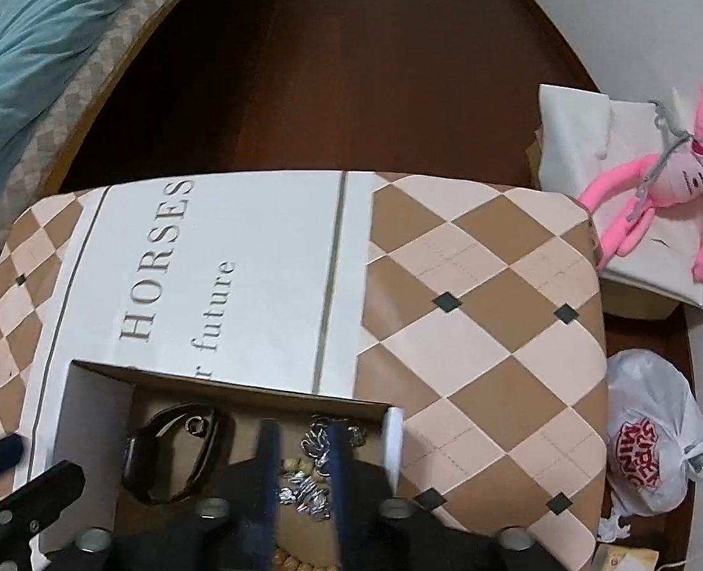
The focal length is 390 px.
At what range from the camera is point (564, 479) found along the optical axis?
194 millimetres

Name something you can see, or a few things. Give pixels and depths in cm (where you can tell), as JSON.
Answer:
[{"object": "small ring", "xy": [195, 425]}, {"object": "checkered tablecloth", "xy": [484, 307], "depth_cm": 24.3}]

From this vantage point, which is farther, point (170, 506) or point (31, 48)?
point (31, 48)

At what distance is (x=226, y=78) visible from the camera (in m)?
1.074

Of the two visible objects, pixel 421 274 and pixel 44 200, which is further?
pixel 44 200

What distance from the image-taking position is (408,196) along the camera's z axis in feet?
0.922

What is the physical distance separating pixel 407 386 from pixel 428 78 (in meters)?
1.026

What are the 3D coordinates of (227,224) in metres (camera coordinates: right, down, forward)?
(-0.092, -0.047, 0.284)

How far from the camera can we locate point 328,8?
4.007ft

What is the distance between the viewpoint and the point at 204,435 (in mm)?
218

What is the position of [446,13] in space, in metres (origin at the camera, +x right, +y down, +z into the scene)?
(0.379, -1.009, 1.165)

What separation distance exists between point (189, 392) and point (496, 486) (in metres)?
0.190

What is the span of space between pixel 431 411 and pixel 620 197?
1.952 ft

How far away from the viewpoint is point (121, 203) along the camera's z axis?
306 mm

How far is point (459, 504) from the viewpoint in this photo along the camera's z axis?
0.640 feet

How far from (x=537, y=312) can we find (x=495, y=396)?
0.208 ft

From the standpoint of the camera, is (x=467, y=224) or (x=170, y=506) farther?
(x=467, y=224)

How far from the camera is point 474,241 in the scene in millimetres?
263
